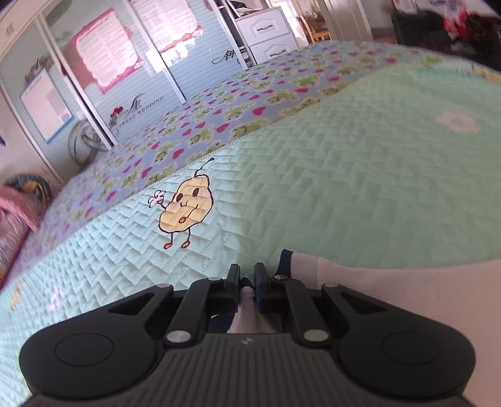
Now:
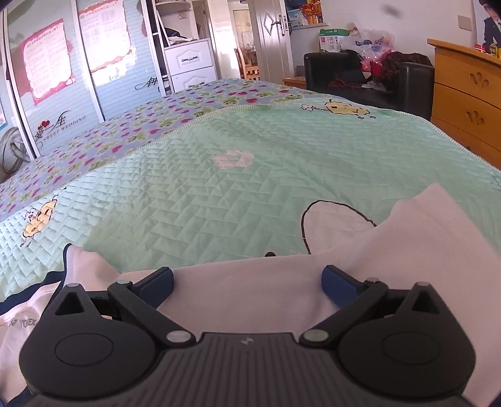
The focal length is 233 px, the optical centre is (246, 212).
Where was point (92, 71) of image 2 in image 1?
[161, 51]
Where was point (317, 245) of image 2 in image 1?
out of view
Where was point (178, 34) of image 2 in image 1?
[244, 6]
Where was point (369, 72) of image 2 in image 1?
[456, 33]
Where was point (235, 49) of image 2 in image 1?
[297, 17]
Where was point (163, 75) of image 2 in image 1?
[240, 47]
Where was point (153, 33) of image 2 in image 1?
[219, 6]
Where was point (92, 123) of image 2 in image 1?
[172, 102]
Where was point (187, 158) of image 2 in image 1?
[404, 116]
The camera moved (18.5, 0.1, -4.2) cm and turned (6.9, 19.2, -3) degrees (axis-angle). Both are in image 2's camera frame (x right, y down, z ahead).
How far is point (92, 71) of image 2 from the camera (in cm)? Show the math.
In image 1: (161, 51)
Lens distortion: too large to triangulate
Estimated depth ≈ 128.9 cm
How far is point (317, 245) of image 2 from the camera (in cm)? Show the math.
In image 1: out of view, so can't triangulate
Estimated depth ≈ 15.3 cm
